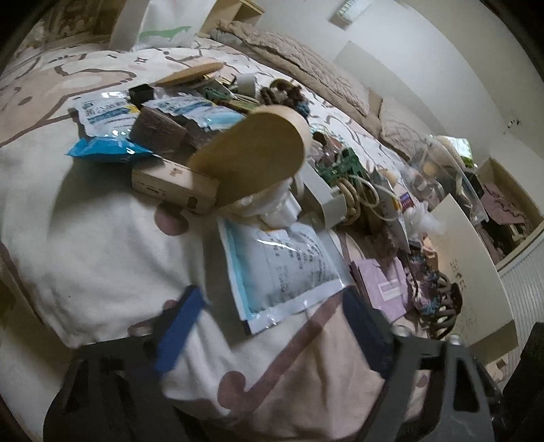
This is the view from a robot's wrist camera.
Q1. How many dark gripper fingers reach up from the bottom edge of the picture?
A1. Two fingers

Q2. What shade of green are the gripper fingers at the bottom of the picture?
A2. Black

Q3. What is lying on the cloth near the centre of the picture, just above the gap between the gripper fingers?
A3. It is a shiny, pale plastic packet with a blue strip along its left edge.

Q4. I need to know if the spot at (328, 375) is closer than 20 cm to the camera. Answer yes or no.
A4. Yes

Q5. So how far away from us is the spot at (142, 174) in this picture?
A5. 10.2 cm

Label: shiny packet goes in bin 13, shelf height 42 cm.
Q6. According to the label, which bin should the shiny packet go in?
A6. Bin 13

